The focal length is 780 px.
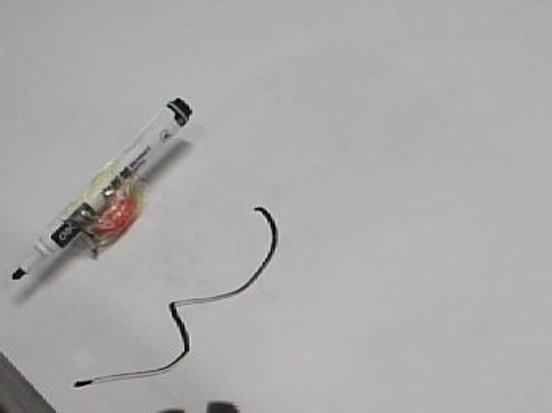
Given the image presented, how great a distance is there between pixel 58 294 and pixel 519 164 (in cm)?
24.4

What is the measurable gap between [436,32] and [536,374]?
0.672 ft

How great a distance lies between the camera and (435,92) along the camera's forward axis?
1.337 ft

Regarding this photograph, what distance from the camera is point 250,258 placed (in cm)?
38.6

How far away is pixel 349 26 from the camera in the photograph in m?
0.47

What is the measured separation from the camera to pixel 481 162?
1.214 ft

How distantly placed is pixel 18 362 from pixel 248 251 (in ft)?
0.45

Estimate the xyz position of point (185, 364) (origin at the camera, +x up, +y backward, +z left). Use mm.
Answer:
(-74, -360, 42)

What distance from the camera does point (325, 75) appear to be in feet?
1.47

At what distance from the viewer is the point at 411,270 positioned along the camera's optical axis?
0.35 meters

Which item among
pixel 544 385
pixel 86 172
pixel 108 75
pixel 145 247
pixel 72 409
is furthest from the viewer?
pixel 108 75

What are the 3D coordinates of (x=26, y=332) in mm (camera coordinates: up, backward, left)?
(-69, -410, 136)

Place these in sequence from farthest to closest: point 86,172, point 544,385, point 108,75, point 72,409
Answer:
point 108,75 > point 86,172 > point 72,409 > point 544,385

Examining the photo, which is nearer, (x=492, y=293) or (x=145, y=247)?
(x=492, y=293)

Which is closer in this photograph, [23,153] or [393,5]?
[393,5]

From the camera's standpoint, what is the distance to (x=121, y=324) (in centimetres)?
38.9

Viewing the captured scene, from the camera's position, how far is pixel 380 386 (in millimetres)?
318

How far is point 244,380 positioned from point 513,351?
0.11 meters

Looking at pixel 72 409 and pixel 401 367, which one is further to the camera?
pixel 72 409

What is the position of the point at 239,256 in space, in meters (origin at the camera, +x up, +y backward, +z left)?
(-0.025, -0.389, 0.018)

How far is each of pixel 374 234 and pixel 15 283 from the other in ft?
0.69

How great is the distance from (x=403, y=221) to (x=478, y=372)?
83mm

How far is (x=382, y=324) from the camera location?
336 mm
